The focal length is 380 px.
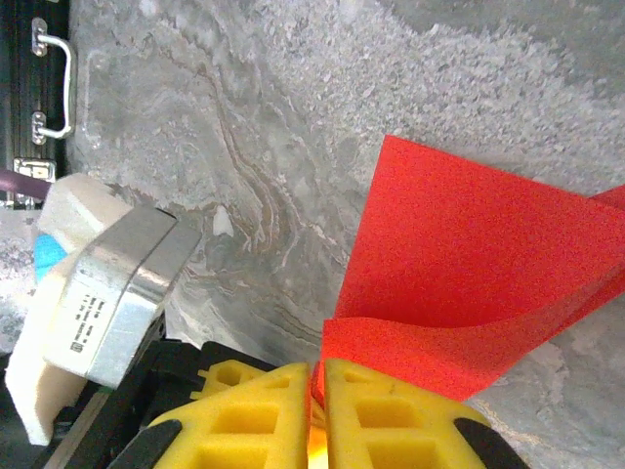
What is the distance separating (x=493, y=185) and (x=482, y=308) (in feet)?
0.118

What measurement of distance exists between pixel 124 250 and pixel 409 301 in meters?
0.089

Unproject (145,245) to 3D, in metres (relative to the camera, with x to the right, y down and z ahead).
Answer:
(-0.047, 0.003, 0.107)

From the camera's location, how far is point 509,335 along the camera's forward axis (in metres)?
0.107

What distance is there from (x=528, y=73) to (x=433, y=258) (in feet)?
0.192

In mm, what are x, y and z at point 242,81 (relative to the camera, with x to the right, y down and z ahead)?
(-37, -79, 196)

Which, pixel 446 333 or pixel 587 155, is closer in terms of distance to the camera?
pixel 587 155

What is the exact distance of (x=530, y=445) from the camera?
0.355ft

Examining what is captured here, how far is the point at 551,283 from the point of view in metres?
0.099

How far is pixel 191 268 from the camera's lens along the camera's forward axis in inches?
9.70

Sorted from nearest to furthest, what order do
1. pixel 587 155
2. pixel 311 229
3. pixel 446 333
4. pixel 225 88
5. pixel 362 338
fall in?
pixel 587 155, pixel 446 333, pixel 362 338, pixel 311 229, pixel 225 88

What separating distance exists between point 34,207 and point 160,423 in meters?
0.505

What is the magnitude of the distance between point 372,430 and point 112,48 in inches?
14.85

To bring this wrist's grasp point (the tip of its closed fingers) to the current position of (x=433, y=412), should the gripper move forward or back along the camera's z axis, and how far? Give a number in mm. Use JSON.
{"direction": "back", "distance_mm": 28}

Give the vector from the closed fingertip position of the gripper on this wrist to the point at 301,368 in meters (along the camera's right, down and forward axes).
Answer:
(-0.004, -0.005, -0.008)

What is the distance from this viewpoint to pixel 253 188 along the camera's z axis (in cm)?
19.4

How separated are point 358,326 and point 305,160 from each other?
0.074m

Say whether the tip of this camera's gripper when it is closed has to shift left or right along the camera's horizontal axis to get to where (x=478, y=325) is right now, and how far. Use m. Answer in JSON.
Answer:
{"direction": "right", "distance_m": 0.048}

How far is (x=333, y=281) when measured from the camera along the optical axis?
159 mm

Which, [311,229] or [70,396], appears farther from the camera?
[311,229]

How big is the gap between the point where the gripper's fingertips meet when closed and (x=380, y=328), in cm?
4.9

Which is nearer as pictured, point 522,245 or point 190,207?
point 522,245

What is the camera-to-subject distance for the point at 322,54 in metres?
0.156

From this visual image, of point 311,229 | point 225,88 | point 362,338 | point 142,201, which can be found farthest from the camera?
point 142,201

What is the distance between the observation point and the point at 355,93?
145mm

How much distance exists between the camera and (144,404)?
0.136 meters

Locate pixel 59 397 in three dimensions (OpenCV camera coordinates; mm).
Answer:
(-81, 52, 120)
